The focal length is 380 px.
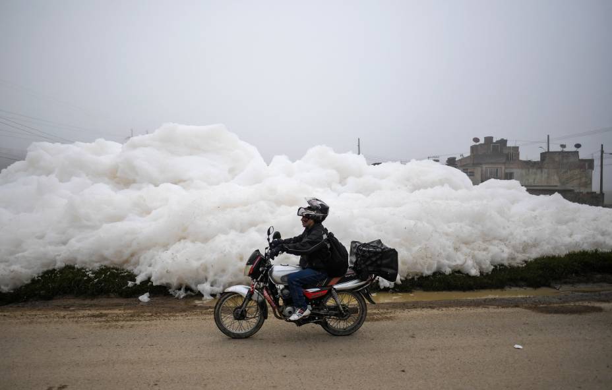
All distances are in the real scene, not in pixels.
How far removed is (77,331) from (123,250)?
12.8 ft

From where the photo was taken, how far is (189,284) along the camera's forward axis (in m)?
8.90

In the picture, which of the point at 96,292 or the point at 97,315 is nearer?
the point at 97,315

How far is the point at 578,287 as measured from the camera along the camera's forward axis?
9242mm

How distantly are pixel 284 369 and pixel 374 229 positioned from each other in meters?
6.34

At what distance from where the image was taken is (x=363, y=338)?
5754mm

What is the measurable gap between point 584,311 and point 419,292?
317 centimetres

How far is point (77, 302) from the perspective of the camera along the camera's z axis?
829 centimetres

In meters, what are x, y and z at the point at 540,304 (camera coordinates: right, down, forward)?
(4.65, 2.17, 7.60)

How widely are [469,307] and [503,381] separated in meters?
3.12

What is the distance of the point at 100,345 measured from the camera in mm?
5566

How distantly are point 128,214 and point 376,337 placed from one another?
29.3 feet

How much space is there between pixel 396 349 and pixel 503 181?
44.1ft

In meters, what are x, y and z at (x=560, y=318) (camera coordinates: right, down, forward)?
(4.38, 2.12, 6.57)

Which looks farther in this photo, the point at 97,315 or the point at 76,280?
the point at 76,280

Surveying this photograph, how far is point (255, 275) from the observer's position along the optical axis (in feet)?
19.0

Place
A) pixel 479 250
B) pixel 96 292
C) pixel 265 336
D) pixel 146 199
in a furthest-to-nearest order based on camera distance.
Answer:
1. pixel 146 199
2. pixel 479 250
3. pixel 96 292
4. pixel 265 336

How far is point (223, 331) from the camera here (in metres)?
5.78

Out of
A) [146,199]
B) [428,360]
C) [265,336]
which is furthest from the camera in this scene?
[146,199]

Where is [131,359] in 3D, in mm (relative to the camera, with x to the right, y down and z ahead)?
(-2301, 2170, 5051)

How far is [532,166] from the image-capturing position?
46594mm

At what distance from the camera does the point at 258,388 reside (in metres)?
4.27

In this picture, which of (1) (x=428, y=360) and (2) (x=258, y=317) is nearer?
(1) (x=428, y=360)
